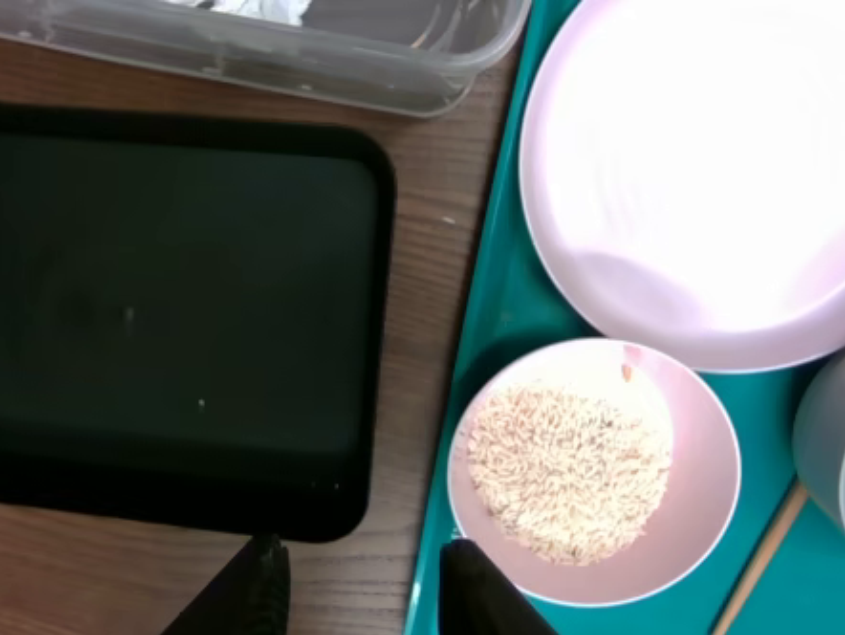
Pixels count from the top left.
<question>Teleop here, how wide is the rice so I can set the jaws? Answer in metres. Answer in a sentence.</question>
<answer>A grasp on the rice requires a jaw opening of about 0.092 m.</answer>
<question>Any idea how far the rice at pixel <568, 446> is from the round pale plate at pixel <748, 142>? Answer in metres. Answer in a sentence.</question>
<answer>The Euclidean distance from the rice at pixel <568, 446> to the round pale plate at pixel <748, 142> measures 0.156 m.</answer>
